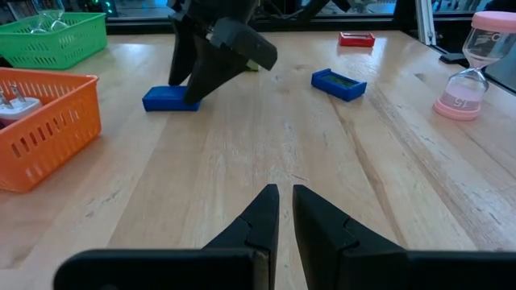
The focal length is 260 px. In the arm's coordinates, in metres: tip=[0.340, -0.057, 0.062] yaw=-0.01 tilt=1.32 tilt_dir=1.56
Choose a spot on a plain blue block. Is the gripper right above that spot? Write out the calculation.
Plain blue block: at (165, 99)
Spot straight below the gripper: (277, 278)
Gap right in the image ≈ -0.117 m
Gap up in the image ≈ 0.191 m
Image right, in the arm's axes = (cos(yaw), sin(yaw)) = (cos(-0.01), sin(-0.01)) = (1.000, -0.010)
Image up, in the arm's axes = (-sin(yaw), cos(yaw)) = (0.010, 1.000)
Move = gap right · image right + gap up · image up = -0.117 · (1.000, -0.010) + 0.191 · (0.010, 1.000) = (-0.115, 0.192) m
New position = tip + move = (0.340, -0.057) + (-0.115, 0.192) = (0.225, 0.135) m
Distance to move = √((-0.115)² + 0.192²) = 0.224 m
Lined up (within 0.02 m)? 0.224 ≥ 0.02, so no
